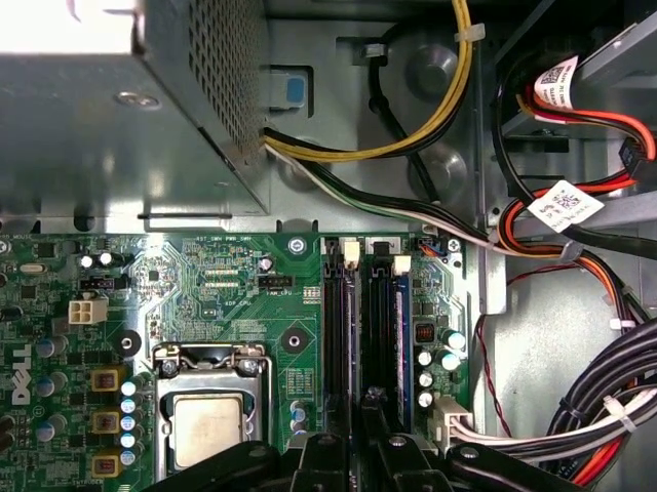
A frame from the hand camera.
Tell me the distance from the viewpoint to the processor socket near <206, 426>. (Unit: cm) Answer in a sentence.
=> The scene depth at the processor socket near <206, 426> is 17.6 centimeters.
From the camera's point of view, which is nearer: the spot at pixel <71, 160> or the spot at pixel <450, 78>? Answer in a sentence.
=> Of the spot at pixel <71, 160> and the spot at pixel <450, 78>, the one in front from the camera's view is the spot at pixel <71, 160>.
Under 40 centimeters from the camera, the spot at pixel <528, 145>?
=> yes
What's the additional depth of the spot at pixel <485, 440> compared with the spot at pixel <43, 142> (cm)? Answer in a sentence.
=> Relative to the spot at pixel <43, 142>, the spot at pixel <485, 440> is further back by 7.4 centimeters.
